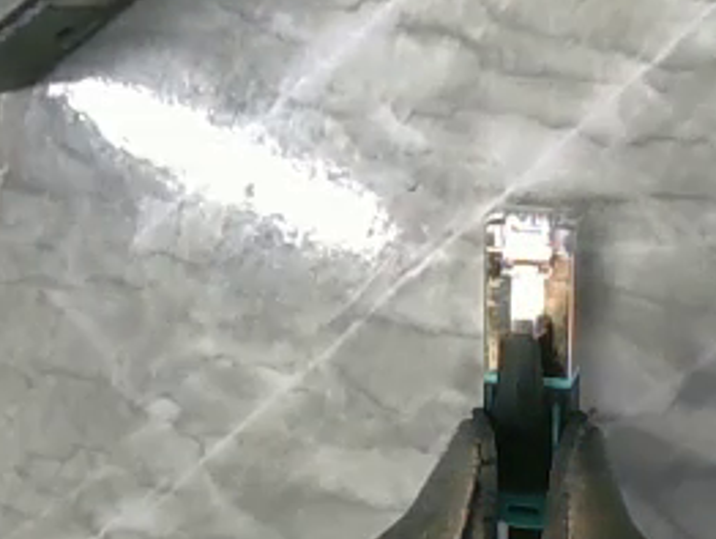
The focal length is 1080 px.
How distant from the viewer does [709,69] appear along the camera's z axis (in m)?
0.133

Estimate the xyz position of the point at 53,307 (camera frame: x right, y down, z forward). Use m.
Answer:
(-0.043, 0.006, 0.165)

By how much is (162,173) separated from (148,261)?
13 mm

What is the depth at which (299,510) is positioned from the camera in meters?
0.163

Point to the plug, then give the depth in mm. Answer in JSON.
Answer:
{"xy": [528, 274], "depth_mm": 140}

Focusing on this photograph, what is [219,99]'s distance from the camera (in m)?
0.151

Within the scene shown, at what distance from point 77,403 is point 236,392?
24mm

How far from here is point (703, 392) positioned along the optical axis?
0.470 feet

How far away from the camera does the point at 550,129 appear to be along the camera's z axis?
0.460 ft

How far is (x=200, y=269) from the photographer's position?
0.517ft

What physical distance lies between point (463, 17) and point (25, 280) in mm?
73

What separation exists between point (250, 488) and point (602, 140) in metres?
0.073

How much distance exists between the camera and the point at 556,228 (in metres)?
0.139

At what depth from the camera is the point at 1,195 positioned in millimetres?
163

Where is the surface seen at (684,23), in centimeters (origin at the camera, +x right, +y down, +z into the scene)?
(4.1, -3.1, 13.3)
